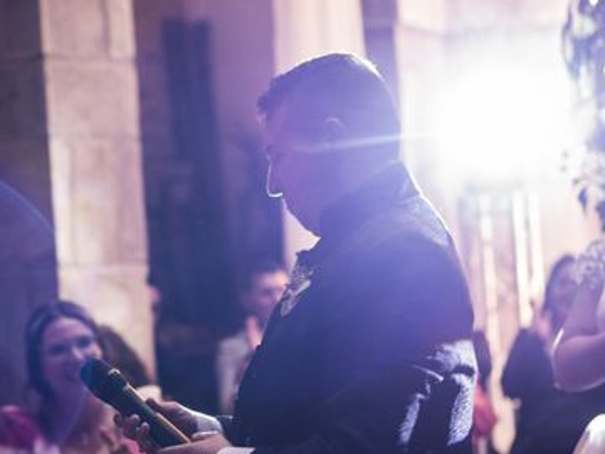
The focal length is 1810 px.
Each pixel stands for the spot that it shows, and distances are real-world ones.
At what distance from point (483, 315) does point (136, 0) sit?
3109mm

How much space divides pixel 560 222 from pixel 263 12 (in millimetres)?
2453

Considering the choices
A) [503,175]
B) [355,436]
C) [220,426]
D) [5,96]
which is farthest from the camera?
[503,175]

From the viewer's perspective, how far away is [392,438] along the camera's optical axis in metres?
2.85

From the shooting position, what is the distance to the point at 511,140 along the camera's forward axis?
10.2 metres

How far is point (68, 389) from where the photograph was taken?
17.4 ft

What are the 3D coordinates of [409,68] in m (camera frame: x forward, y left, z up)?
(10.08, -0.59, 0.88)

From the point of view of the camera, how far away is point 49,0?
20.6 ft

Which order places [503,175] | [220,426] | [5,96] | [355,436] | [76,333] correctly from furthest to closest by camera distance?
[503,175] > [5,96] > [76,333] > [220,426] > [355,436]

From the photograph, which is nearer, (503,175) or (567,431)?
(567,431)

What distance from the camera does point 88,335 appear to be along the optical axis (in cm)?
540

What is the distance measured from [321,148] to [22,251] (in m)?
3.40

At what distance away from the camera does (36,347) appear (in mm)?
5360

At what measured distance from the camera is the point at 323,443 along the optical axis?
9.35ft

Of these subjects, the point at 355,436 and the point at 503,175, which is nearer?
the point at 355,436

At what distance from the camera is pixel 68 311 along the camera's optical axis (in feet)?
17.8

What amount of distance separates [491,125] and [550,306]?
11.9 feet

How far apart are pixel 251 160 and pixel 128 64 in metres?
5.10

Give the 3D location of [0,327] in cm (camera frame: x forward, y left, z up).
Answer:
(634, 106, -35)

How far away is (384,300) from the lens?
2.95 meters

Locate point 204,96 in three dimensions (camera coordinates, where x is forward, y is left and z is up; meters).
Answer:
(11.70, 0.64, 0.84)

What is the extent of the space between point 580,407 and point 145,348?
1605 millimetres

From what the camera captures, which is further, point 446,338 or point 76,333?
point 76,333
